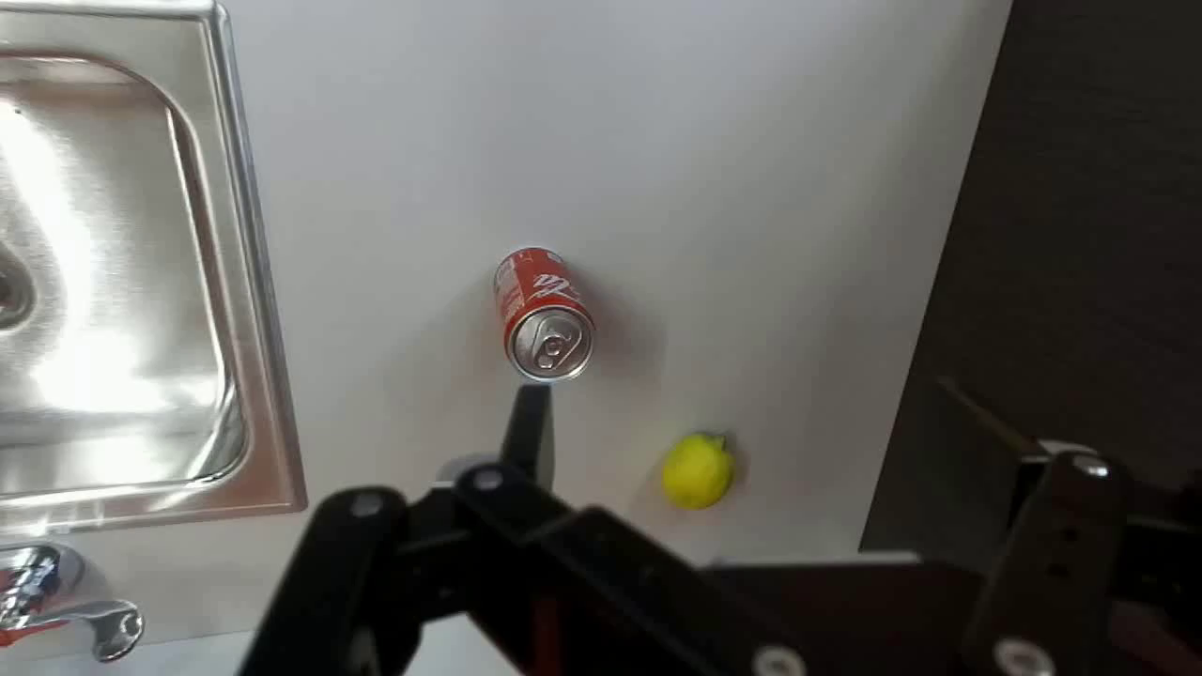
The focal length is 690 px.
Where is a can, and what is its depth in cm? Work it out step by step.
Position in the image: (548, 330)
Edges: (502, 321), (584, 307)
Span in the image = √((584 − 502)² + (321 − 307)²) = 83 px
Real span ≈ 5.0 cm
Distance = focal length × real span / span in the image = 690 × 5.0 / 83 = 41.6 cm
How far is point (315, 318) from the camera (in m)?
0.48
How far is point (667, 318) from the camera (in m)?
0.54
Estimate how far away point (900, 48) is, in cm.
47.7
